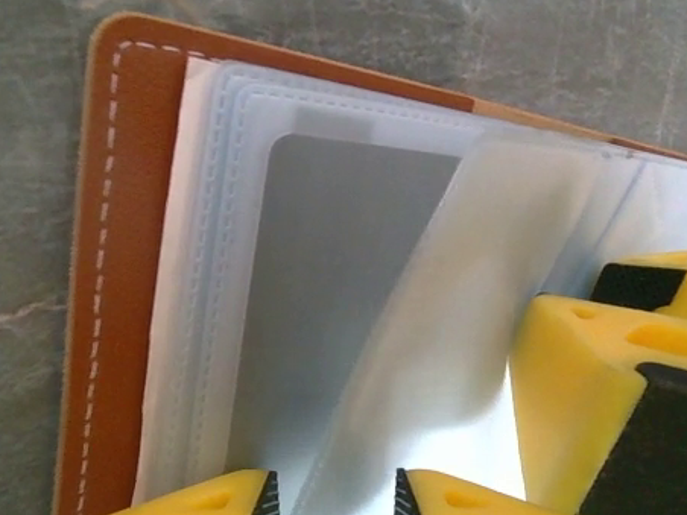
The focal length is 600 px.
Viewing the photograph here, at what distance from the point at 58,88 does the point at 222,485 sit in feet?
0.182

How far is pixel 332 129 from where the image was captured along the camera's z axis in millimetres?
83

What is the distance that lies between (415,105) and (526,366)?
5.1 centimetres

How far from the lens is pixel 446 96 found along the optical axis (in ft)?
0.322

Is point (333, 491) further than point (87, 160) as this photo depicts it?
Yes

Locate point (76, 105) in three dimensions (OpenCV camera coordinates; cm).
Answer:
(-3.3, -1.9, 7.2)

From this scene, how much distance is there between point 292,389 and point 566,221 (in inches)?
2.41

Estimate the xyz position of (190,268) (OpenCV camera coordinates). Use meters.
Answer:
(-0.020, 0.001, 0.079)

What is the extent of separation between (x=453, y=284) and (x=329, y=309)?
0.025 meters

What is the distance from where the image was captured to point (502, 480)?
13.0 centimetres

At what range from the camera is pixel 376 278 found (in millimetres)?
94

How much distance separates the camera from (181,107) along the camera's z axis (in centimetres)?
7.3

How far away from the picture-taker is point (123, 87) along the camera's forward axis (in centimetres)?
7.1

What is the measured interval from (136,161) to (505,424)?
0.090 m

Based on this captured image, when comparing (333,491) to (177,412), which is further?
(333,491)

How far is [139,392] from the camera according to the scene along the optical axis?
0.268 feet

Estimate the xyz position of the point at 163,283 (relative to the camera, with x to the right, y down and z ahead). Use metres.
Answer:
(-0.024, 0.003, 0.078)

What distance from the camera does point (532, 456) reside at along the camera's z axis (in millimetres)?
96

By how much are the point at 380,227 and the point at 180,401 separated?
0.129 ft

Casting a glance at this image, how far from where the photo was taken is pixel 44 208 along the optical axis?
7.4 centimetres
